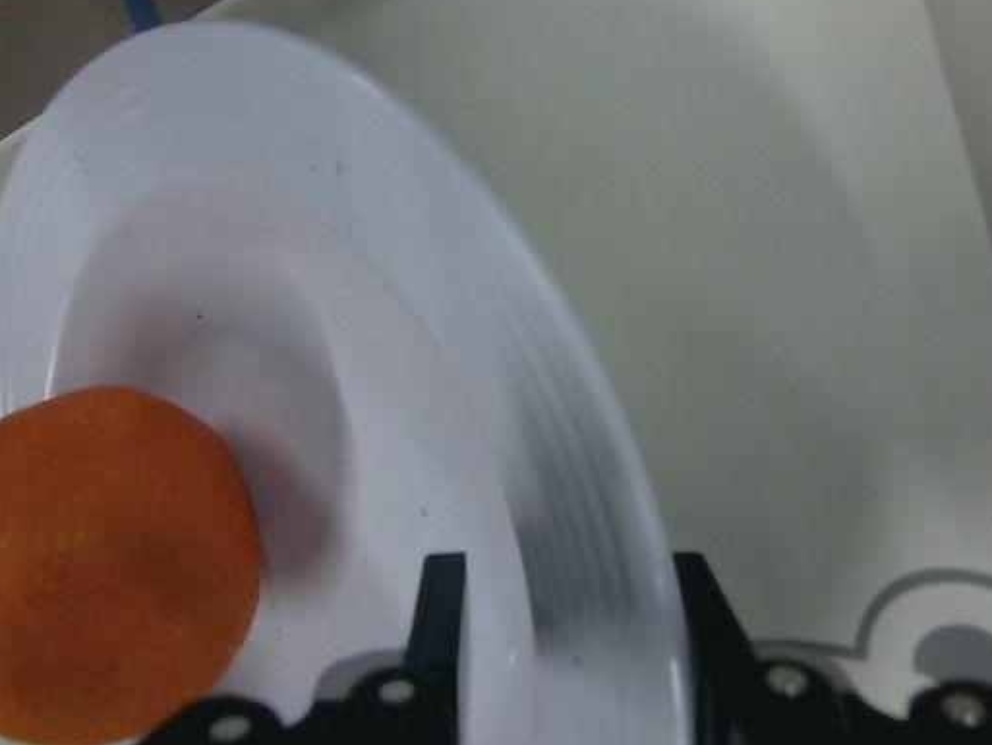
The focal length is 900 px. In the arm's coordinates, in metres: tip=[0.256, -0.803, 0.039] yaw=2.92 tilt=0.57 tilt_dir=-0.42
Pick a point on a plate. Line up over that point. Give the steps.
Plate: pixel (240, 237)
Spot straight below the gripper: (632, 561)
Error right in the picture ≈ -0.079 m
Error up in the picture ≈ 0.070 m
Picture right, in the arm's axes = (cos(yaw), sin(yaw)) = (cos(2.92), sin(2.92)) = (-0.976, 0.220)
Picture up, in the arm's axes = (-sin(yaw), cos(yaw)) = (-0.220, -0.976)
Move = error right × picture right + error up × picture up = -0.079 × (-0.976, 0.220) + 0.070 × (-0.220, -0.976) = (0.062, -0.086) m
New position = tip + move = (0.256, -0.803) + (0.062, -0.086) = (0.318, -0.889) m
Length of the move = √(0.062² + (-0.086)²) = 0.106 m
Lined up already (within 0.02 m)? 0.106 ≥ 0.02, so no
